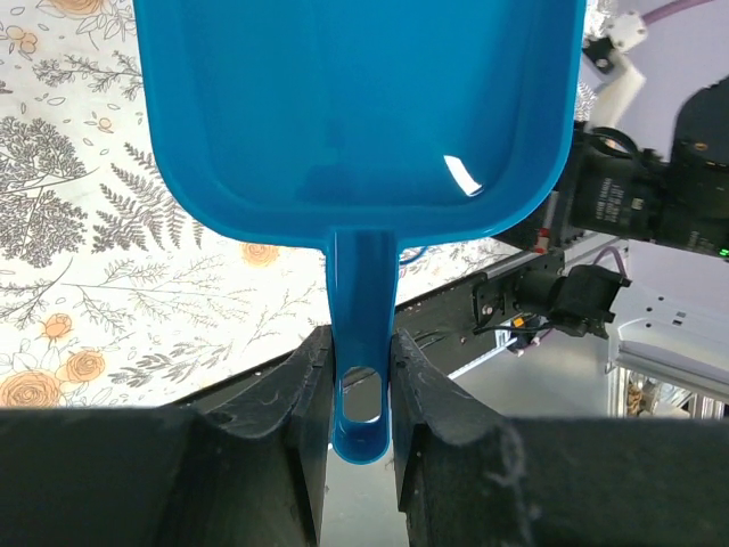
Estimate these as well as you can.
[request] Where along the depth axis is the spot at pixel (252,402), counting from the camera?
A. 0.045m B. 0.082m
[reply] B
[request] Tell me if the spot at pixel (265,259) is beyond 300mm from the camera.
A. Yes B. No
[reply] A
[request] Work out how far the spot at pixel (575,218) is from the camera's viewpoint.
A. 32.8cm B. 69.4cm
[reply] A
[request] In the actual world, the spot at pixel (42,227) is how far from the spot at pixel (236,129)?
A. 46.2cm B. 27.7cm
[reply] B
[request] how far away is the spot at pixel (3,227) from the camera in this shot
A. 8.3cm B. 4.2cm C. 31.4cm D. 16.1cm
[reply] C
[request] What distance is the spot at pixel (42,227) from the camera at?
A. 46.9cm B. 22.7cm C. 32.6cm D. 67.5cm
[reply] C
